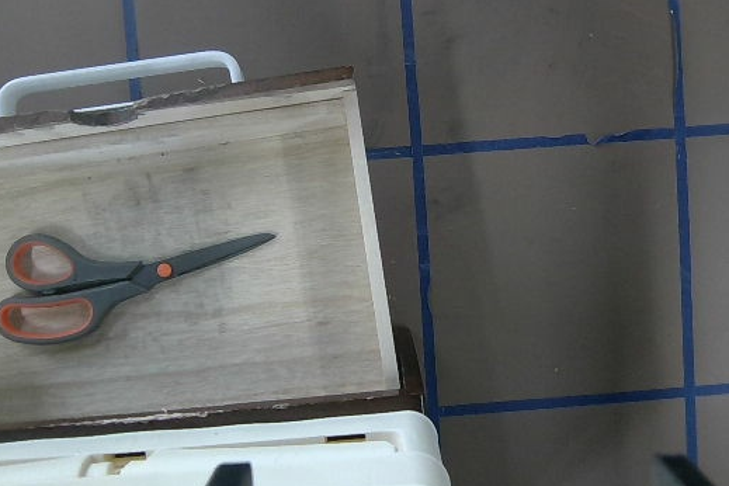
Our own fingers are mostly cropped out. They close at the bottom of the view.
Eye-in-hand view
the scissors forward offset from the gripper tips along the gripper's pointing direction:
302mm.
the scissors L/R of the jaws:
Left.
